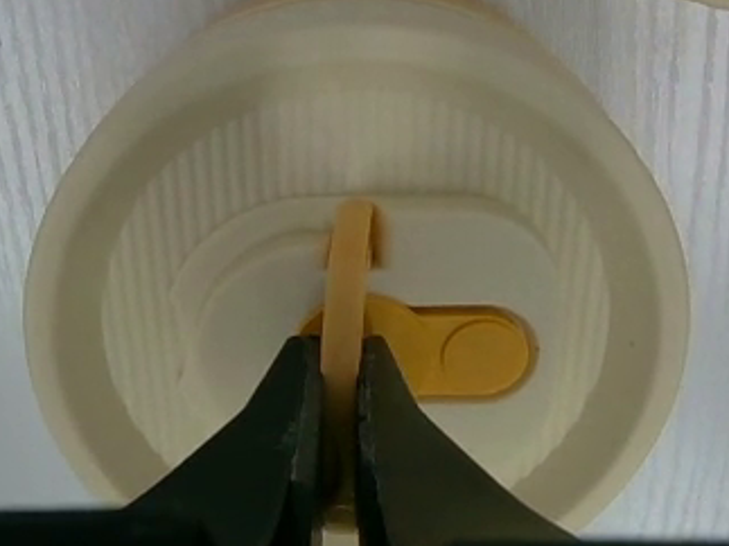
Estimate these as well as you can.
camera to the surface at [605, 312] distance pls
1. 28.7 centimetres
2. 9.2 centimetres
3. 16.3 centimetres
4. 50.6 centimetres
3.
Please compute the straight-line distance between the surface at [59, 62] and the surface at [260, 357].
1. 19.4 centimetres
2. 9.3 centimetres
2.
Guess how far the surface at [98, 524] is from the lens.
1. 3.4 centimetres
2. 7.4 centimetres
1.
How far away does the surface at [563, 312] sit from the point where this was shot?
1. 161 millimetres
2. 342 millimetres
1.
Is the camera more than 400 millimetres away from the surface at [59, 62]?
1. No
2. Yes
1.
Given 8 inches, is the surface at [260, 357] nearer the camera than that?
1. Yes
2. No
1.
